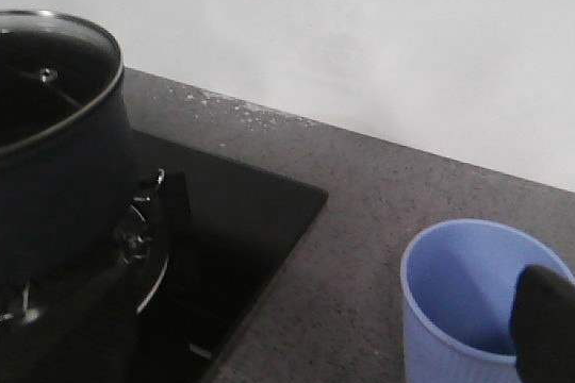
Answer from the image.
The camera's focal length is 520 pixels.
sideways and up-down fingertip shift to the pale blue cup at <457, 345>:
Right 5 cm; down 8 cm.
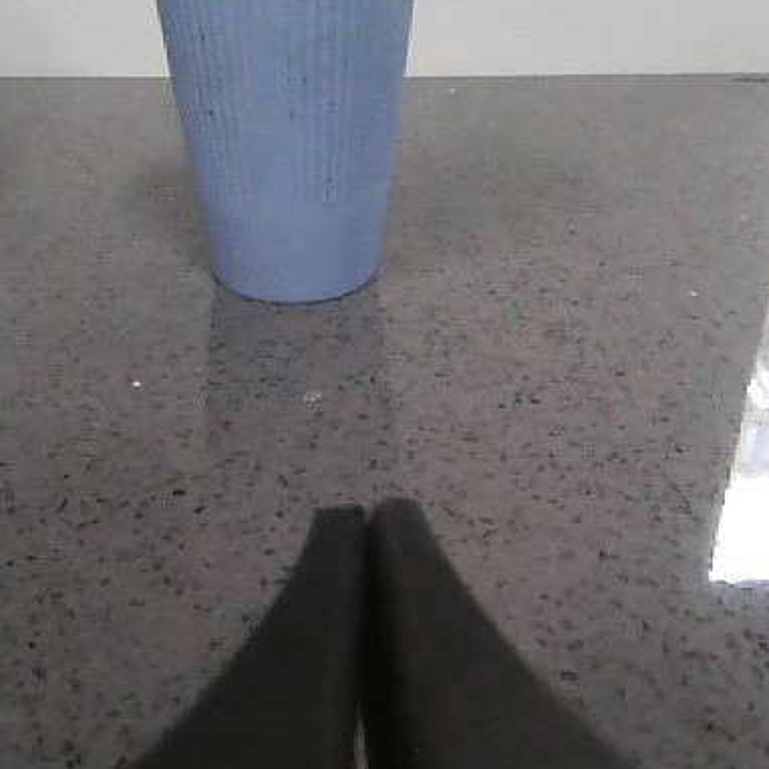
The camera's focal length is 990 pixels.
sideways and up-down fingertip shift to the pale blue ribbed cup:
Left 3 cm; up 2 cm.
